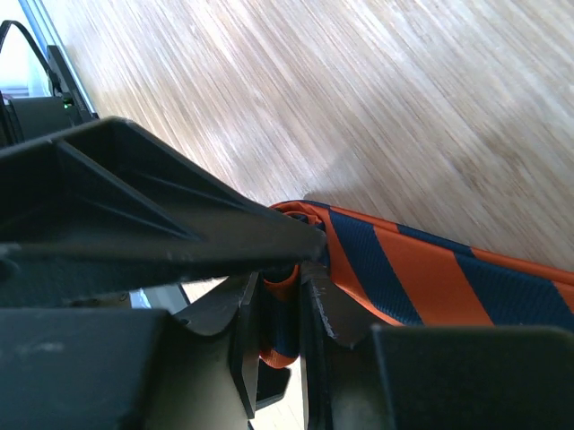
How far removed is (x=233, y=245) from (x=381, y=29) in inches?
3.30

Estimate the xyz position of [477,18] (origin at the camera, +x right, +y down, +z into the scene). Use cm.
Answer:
(5.0, -5.2, 9.2)

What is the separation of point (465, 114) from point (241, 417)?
0.100m

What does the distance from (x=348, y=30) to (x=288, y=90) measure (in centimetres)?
3.9

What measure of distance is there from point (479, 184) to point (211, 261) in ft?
0.264

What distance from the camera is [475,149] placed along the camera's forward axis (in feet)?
0.333

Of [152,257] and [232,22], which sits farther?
[232,22]

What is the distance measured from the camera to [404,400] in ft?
0.097

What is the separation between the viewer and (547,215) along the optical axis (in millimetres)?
92

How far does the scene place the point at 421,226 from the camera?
0.401ft

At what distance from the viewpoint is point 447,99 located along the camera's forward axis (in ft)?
0.341

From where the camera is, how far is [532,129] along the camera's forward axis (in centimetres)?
9.0

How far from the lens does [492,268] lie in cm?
10.3

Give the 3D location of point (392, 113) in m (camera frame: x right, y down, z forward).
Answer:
(0.035, -0.034, 0.118)

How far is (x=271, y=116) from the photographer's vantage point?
0.544 feet

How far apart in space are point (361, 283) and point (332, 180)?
0.044 meters

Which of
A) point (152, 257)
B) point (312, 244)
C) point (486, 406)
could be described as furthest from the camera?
point (312, 244)

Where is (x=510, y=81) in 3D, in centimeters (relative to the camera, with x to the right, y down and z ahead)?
(5.8, -3.5, 9.0)

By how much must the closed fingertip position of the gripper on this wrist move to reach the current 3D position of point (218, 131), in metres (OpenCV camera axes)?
(-0.038, -0.067, 0.055)

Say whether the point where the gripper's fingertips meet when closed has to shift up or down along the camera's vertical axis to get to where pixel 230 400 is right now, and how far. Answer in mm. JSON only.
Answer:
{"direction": "down", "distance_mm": 18}

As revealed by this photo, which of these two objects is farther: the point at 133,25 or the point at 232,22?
the point at 133,25

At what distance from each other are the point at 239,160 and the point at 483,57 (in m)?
0.132

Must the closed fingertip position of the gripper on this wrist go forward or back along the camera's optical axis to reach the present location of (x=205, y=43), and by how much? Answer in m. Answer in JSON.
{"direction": "forward", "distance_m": 0.040}

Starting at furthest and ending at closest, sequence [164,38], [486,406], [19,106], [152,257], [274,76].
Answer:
[19,106] → [164,38] → [274,76] → [152,257] → [486,406]

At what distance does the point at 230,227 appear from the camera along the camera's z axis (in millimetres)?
100

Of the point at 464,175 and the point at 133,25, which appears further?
the point at 133,25

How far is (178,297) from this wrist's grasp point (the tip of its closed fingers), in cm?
19.6
